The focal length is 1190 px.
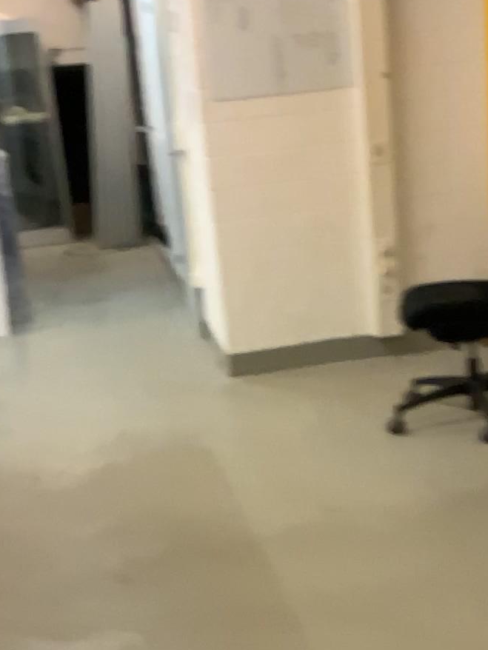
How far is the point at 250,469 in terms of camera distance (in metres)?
4.39

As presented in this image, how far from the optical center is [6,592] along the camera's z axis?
3505mm

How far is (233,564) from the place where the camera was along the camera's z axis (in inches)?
140

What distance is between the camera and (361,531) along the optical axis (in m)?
3.71

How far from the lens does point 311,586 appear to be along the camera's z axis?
335cm

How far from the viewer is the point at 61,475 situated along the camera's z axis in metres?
4.50
